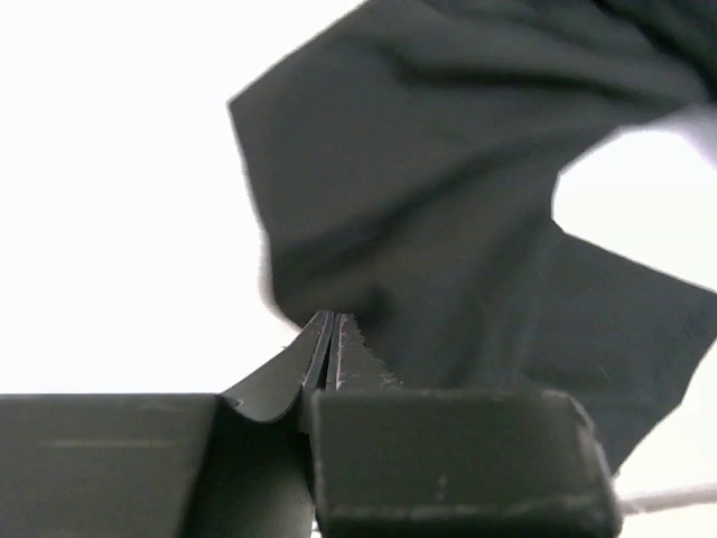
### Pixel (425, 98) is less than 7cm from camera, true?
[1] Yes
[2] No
2

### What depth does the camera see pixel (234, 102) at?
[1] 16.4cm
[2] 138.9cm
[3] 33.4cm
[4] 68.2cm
1

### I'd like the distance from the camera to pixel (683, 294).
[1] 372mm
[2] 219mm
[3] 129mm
2

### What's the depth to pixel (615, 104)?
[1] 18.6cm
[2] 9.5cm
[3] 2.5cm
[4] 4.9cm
1

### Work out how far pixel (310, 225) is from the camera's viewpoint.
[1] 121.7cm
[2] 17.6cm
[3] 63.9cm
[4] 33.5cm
2

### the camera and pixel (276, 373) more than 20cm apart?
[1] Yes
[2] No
2

